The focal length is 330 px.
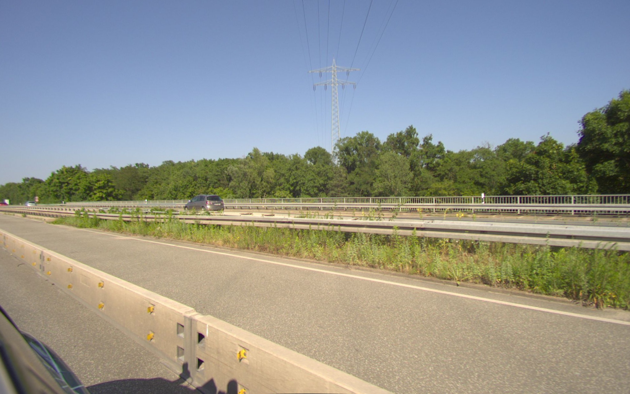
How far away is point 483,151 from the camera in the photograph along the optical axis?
68802mm

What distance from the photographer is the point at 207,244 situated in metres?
10.7

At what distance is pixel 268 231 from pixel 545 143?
1837cm

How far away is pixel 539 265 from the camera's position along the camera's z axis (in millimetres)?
5358

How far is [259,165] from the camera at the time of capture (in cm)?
6801

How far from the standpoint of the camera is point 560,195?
18656mm

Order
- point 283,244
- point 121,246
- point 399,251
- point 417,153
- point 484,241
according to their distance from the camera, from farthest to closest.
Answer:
point 417,153 → point 121,246 → point 283,244 → point 399,251 → point 484,241

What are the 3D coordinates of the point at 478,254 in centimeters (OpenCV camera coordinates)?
(368, 124, 714)

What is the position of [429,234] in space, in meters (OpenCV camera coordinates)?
(2.54, 0.80, 6.99)

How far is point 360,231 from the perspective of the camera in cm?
791

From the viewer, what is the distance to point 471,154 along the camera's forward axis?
70.1 m

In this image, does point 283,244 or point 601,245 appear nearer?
point 601,245

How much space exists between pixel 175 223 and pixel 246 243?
196 inches

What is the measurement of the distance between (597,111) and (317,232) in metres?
20.2

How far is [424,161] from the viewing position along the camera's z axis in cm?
7173

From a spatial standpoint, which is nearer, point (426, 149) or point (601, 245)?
point (601, 245)

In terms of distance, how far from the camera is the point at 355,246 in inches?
338

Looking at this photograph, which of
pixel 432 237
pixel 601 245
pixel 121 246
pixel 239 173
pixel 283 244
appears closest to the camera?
pixel 601 245

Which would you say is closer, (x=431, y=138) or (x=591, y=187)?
(x=591, y=187)

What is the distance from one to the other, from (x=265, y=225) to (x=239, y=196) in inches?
2360

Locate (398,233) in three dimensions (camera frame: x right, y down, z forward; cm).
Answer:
(200, 84, 742)

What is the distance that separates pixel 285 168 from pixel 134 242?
60.2 m

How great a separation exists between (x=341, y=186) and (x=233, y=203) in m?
43.8
